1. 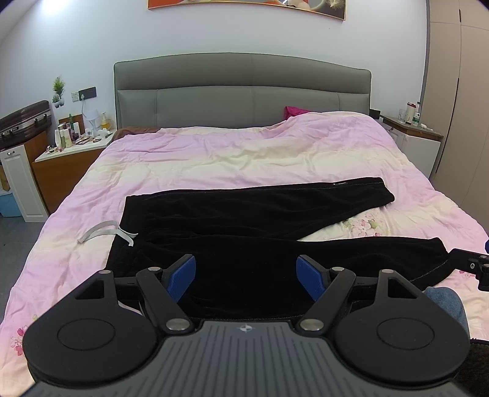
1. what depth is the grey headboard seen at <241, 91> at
about 138.5 centimeters
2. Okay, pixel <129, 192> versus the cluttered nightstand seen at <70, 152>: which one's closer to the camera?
pixel <129, 192>
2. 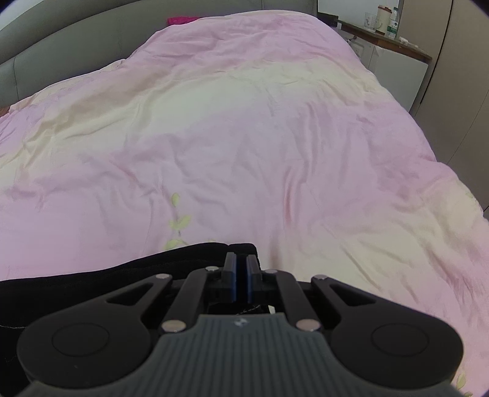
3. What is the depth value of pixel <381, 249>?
about 27.4 centimeters
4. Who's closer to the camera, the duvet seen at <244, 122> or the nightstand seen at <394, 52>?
the duvet
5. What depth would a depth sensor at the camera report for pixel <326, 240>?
about 28.6 centimeters
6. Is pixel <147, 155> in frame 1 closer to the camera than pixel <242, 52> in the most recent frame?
no
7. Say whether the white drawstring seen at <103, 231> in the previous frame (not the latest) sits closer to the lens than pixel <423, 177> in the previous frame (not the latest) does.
yes
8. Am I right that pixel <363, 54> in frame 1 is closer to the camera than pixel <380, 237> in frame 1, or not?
no
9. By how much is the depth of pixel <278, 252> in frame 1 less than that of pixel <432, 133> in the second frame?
57.4 centimeters
